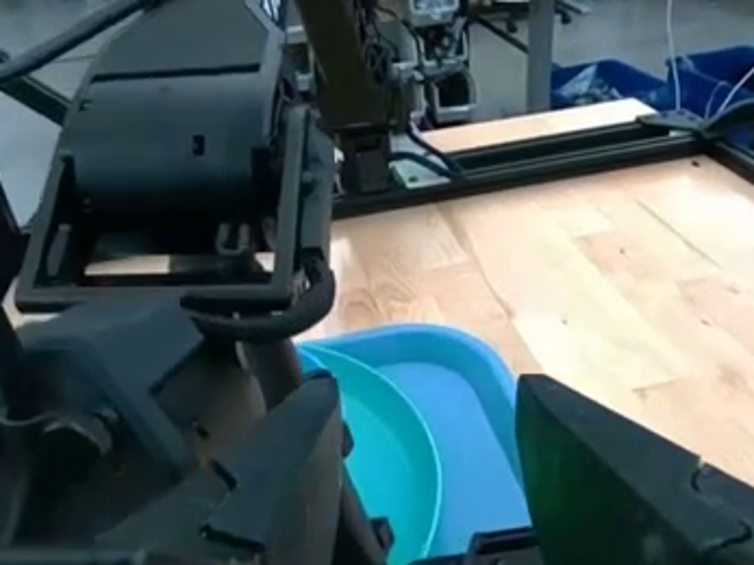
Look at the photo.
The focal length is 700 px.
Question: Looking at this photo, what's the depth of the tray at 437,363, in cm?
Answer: Maybe 49.8 centimeters.

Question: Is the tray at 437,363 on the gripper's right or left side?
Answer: It's right for the tray at 437,363.

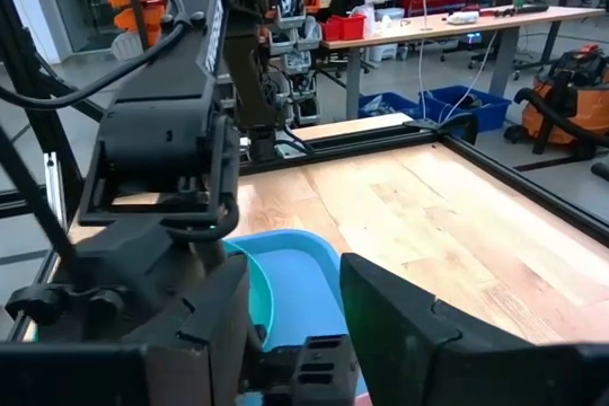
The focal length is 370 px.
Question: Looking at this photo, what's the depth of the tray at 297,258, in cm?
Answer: Maybe 48.7 centimeters.

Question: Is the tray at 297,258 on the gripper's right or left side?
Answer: It's right for the tray at 297,258.

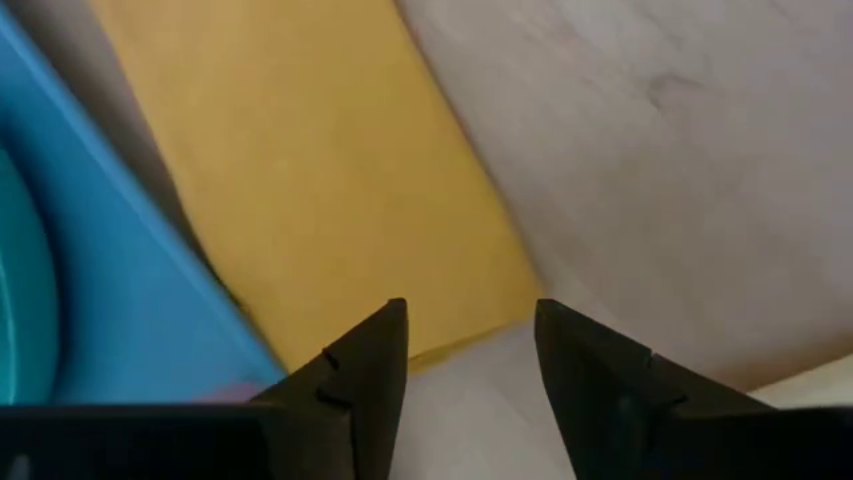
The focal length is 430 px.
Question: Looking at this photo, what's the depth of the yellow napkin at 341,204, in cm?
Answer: Maybe 15.5 centimeters.

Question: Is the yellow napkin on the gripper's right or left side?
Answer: It's left for the yellow napkin.

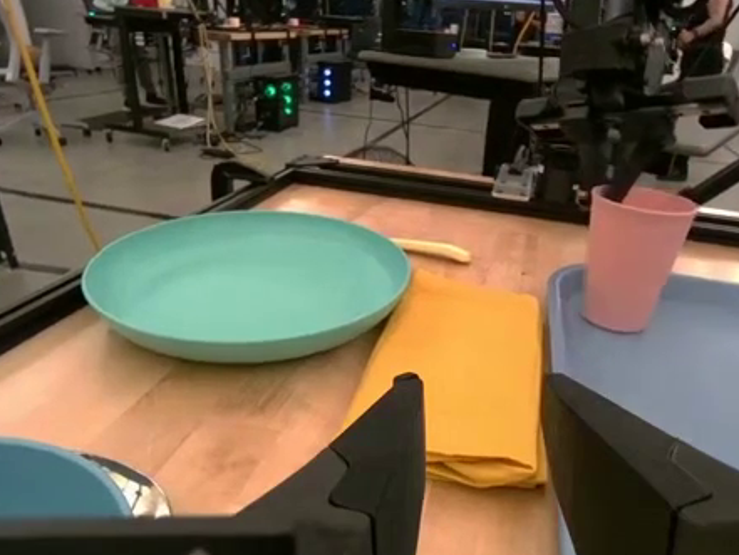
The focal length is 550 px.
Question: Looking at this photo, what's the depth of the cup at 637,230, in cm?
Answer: Maybe 39.7 centimeters.

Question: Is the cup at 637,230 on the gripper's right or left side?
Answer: It's right for the cup at 637,230.

